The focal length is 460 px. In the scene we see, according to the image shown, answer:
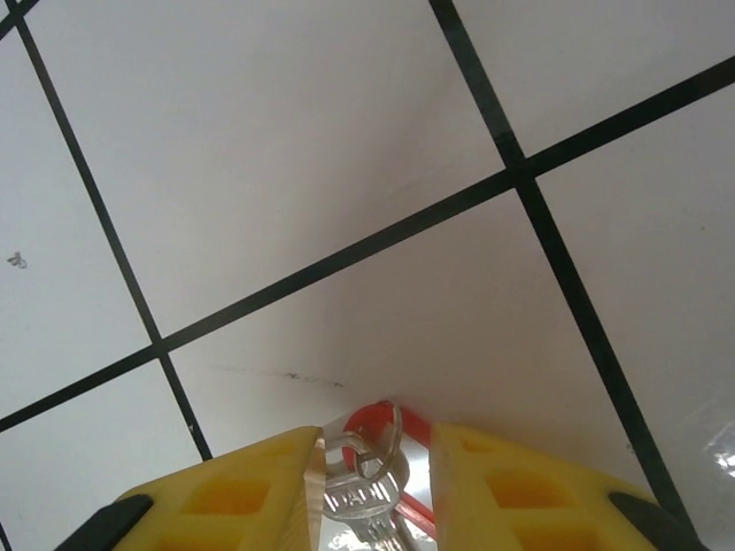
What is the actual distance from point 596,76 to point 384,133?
0.040 meters

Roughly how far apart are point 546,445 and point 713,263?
45 mm

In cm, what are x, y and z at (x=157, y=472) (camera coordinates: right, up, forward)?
(-5.9, -5.4, 12.7)

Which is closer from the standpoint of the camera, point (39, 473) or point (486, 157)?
point (486, 157)

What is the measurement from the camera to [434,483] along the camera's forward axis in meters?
0.085

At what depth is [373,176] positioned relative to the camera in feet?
0.312

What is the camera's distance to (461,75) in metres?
0.087

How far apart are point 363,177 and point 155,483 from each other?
6.7cm

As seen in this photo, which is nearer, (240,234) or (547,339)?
(547,339)

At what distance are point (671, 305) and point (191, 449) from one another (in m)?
0.117

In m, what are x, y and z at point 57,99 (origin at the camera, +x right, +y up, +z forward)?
(-0.085, 0.050, 0.123)

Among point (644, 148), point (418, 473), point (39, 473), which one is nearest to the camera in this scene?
point (644, 148)

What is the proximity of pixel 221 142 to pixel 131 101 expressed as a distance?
0.097 ft

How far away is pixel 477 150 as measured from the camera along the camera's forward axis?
0.088 metres

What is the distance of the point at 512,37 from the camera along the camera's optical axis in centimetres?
8.3

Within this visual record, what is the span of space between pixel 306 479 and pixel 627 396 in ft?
0.198

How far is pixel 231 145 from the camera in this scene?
0.348 ft

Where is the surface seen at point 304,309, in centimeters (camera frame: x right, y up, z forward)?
(-1.4, -0.7, 10.5)

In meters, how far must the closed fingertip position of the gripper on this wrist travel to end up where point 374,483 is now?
0.017

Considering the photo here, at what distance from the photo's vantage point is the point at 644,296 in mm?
81

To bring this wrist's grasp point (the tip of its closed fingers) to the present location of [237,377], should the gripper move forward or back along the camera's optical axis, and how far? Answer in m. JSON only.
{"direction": "forward", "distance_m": 0.021}

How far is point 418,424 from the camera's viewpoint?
0.323 feet

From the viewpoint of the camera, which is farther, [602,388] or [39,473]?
[39,473]

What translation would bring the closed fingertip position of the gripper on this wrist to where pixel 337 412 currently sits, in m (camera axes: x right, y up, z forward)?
(-0.009, 0.004, 0.012)

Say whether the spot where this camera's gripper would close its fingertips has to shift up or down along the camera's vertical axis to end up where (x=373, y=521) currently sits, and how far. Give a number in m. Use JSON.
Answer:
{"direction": "down", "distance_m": 0.022}

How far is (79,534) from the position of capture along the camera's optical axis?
5.7 cm

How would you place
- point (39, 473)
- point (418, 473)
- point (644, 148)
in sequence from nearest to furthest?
point (644, 148) → point (418, 473) → point (39, 473)
